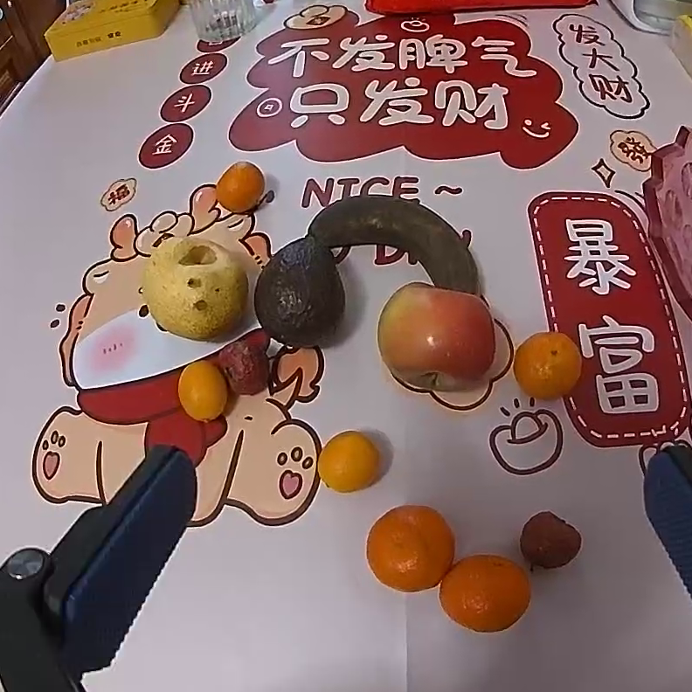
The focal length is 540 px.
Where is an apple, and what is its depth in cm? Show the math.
Pixel: (438, 334)
Endpoints: (377, 337), (500, 337)
Apparent size = 500 - 377 = 123 px
Actual size ≈ 7.0 cm
Distance from the camera = focal length · actual size / apparent size = 540 · 7.0 / 123 = 30.7 cm
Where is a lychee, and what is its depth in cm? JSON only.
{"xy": [551, 539], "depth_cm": 25.2}
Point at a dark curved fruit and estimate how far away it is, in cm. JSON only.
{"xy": [401, 231], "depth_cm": 36.7}
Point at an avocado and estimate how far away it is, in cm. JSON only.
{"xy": [301, 294], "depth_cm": 31.2}
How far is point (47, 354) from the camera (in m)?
0.336
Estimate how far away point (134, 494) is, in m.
0.086
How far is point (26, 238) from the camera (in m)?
0.401
